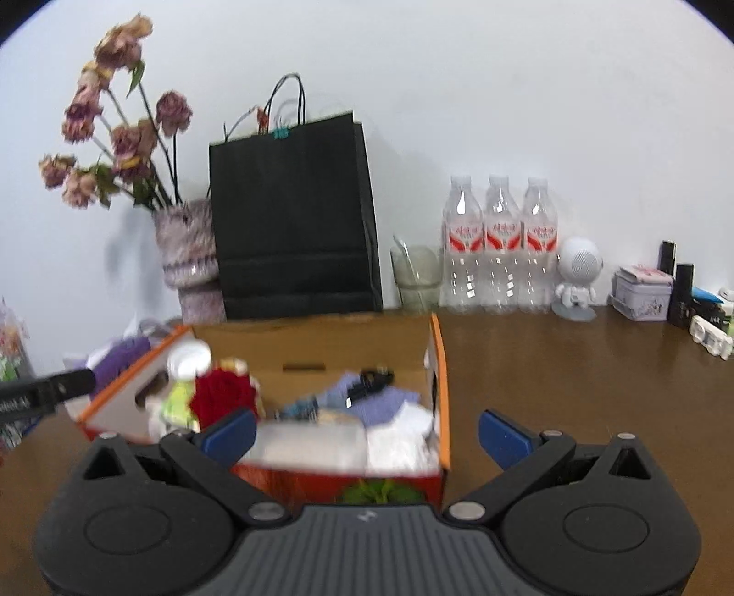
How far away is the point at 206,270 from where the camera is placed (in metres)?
0.548

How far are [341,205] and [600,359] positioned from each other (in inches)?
16.37

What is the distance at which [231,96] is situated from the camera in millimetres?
499

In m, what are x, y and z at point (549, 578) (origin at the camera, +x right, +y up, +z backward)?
(0.027, -0.037, -0.035)

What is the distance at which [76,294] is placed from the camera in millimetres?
784

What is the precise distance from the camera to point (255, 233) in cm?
49.6

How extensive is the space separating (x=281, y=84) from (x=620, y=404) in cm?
69.9

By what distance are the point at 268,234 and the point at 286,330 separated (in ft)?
0.578

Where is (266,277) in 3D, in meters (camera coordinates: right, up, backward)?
(-0.162, 0.084, -0.521)

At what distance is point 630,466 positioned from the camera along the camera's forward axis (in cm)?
6.6

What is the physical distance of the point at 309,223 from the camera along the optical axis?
476 mm

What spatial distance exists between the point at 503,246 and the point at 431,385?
28.2 cm

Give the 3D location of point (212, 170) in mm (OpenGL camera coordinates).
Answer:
(-251, 256, -464)

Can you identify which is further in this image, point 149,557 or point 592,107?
point 592,107

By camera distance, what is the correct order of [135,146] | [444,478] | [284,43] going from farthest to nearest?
[284,43]
[135,146]
[444,478]

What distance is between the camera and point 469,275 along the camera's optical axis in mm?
536

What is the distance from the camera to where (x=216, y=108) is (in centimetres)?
51.3

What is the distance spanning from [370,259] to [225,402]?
31.4cm

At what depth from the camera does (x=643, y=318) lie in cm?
46.3

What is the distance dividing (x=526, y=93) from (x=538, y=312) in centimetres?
38.2

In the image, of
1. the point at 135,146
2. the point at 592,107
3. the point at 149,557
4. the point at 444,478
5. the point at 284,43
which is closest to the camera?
the point at 149,557

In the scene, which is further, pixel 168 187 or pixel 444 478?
pixel 168 187

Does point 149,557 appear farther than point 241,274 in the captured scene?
No
